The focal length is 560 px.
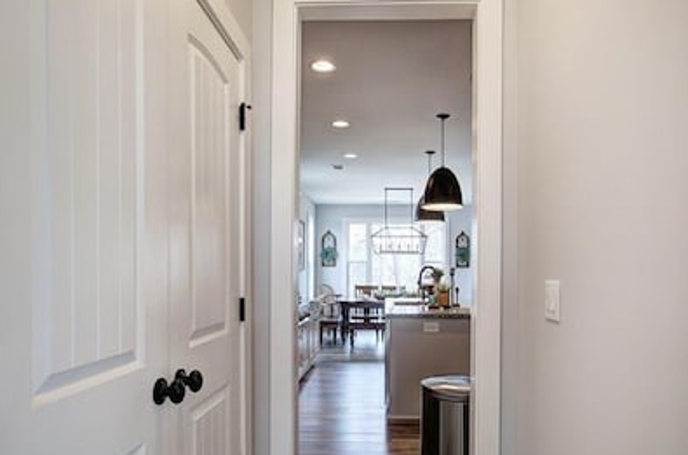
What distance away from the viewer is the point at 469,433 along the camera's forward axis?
2.44 meters

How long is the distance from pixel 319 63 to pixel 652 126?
326cm

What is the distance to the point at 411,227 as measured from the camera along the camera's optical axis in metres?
11.7

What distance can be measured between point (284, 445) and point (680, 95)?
5.95 feet

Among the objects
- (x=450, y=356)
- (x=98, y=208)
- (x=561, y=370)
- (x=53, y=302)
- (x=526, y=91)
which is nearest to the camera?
(x=53, y=302)

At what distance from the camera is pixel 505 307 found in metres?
2.16

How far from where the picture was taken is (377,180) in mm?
9204

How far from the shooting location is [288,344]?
2.22 metres

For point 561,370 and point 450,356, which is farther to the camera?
point 450,356

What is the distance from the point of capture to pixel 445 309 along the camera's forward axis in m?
4.86

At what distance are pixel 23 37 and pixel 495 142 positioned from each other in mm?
1699

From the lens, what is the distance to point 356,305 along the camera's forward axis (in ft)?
30.9

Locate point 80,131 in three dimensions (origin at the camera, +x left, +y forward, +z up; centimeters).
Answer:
(46, 103, 17)

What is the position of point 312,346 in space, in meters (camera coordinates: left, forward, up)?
(0.41, 7.29, -1.57)

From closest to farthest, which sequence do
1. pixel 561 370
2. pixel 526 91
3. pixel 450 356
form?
pixel 561 370
pixel 526 91
pixel 450 356

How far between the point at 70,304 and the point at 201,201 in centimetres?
76

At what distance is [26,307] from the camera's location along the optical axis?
2.79 feet

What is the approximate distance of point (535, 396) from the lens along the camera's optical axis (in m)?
1.88

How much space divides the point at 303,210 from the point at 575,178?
956 cm

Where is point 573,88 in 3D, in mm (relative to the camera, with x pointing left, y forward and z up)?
(-649, 1602, 387)

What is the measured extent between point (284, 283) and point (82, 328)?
1258mm

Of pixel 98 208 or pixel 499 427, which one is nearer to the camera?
pixel 98 208

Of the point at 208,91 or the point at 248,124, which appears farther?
the point at 248,124
